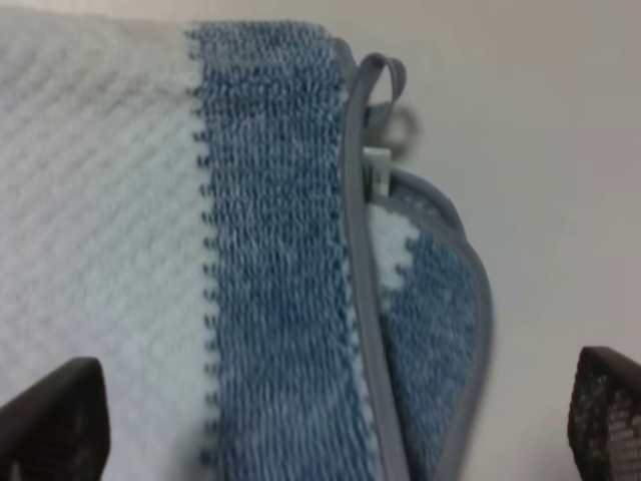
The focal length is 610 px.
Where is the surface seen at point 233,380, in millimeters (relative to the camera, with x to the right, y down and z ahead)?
(-25, 39, 173)

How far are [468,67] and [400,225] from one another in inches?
2.71

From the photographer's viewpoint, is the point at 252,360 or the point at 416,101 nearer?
the point at 252,360

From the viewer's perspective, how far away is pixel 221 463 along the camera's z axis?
166 millimetres

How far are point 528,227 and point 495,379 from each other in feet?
0.18

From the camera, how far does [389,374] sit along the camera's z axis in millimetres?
189

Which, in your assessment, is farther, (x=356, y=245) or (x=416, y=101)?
(x=416, y=101)

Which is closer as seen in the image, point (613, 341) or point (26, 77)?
point (26, 77)

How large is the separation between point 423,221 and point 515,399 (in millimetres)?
75

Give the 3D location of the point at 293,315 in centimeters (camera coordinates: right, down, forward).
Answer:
(-0.9, 2.2, 18.1)

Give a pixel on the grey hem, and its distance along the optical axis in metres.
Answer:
(365, 301), 0.182 metres

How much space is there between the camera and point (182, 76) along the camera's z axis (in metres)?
0.18

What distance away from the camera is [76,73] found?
0.18 m

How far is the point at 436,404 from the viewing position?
0.19 meters

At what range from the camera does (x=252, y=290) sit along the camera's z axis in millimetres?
182

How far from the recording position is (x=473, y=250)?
0.659 ft

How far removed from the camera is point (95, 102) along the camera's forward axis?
180 millimetres

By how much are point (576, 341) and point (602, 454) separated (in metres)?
0.13
